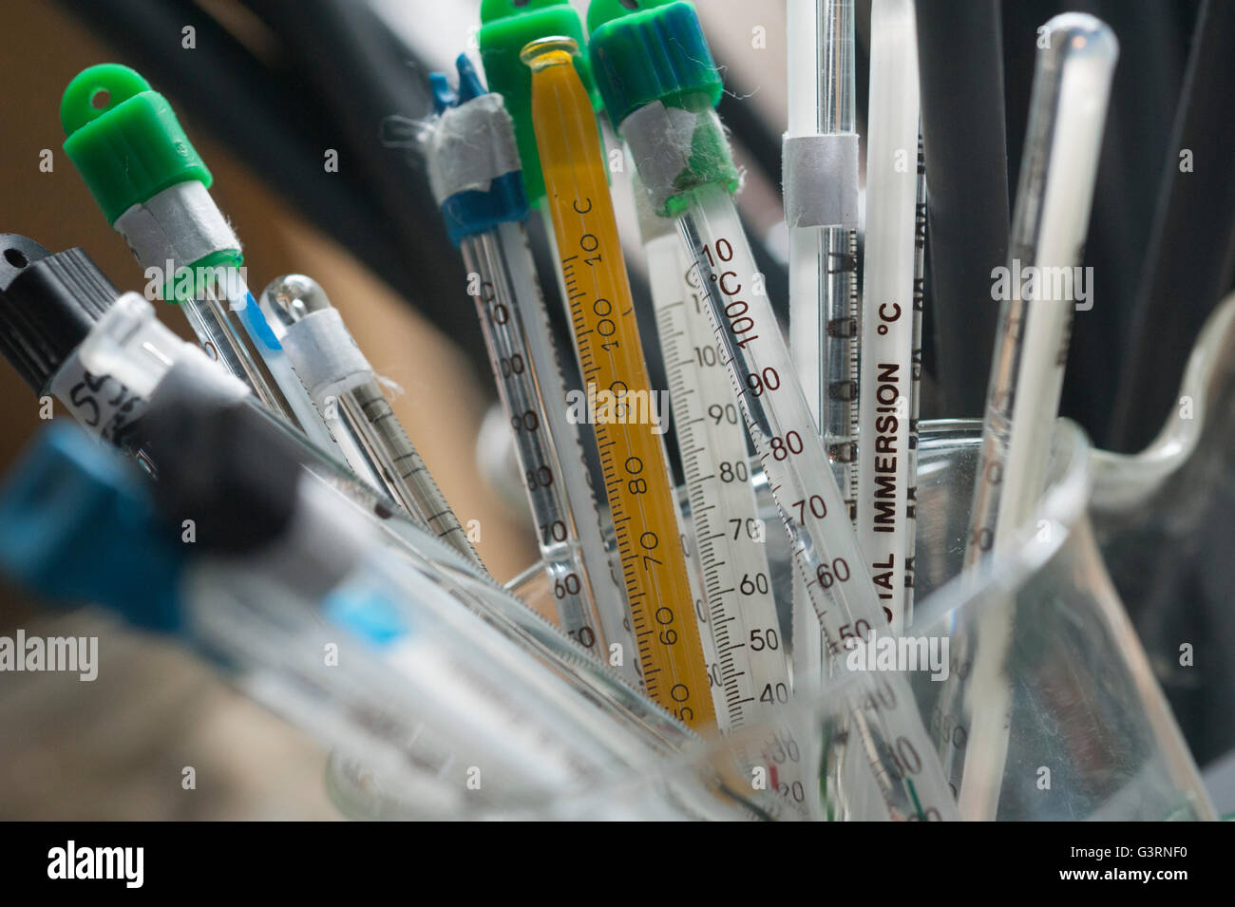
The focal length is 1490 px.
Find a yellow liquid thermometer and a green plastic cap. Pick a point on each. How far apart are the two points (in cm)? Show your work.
Yellow liquid thermometer: at (616, 379), depth ≈ 23.7 cm
Green plastic cap: at (124, 139), depth ≈ 20.9 cm
Gap across the image ≈ 7.6 cm
Depth gap = 23.7 − 20.9 = 2.8 cm
Straight-line distance = √(gap across the image² + depth gap²) = √(7.6² + 2.8²) = 8.1 cm
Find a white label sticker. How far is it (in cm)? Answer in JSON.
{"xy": [97, 400], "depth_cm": 17.8}
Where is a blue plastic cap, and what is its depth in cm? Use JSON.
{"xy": [501, 189], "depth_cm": 23.3}
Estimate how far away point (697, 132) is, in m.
0.217
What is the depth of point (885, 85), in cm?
21.6
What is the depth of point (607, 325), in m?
0.236
